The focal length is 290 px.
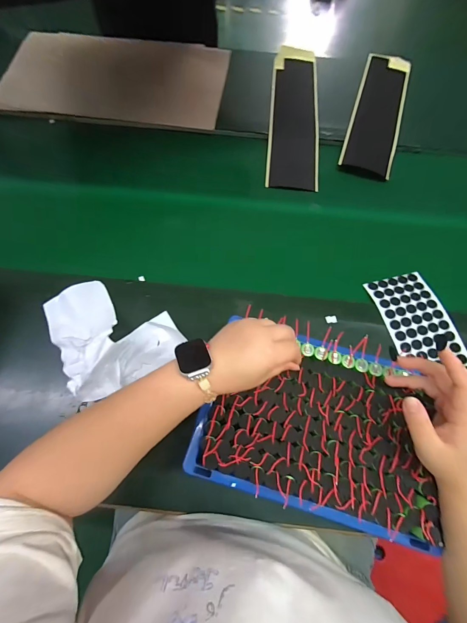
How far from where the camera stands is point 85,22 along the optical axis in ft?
3.061

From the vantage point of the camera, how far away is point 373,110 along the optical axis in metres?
0.708

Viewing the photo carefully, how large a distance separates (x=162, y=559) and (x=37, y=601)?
0.330ft

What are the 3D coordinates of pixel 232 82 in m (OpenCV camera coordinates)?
(-0.002, -0.855, 1.083)

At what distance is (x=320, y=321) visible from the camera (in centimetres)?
49.6

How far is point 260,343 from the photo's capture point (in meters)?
0.314

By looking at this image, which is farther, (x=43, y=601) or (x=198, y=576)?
(x=198, y=576)

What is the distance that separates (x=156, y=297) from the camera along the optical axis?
0.518 meters

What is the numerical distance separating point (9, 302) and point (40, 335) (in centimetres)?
9.7

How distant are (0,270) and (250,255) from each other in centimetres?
64.1

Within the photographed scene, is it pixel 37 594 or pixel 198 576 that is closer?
pixel 37 594

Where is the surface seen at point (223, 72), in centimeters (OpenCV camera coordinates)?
(-2.5, -62.6, 75.8)

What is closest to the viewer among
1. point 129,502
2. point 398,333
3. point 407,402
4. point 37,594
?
point 37,594

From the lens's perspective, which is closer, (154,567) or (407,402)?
(154,567)

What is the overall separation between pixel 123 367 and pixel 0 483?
0.688 ft

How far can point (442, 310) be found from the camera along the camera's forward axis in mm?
495

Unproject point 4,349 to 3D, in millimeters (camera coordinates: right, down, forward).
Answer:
(-399, 65, 503)

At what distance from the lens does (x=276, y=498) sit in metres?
0.322

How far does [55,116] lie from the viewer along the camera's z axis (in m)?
0.745

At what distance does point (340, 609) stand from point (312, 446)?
5.45 inches

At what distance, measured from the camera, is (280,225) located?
0.907 metres

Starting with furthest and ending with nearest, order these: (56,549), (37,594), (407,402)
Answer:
(407,402), (56,549), (37,594)

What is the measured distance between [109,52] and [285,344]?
0.838m
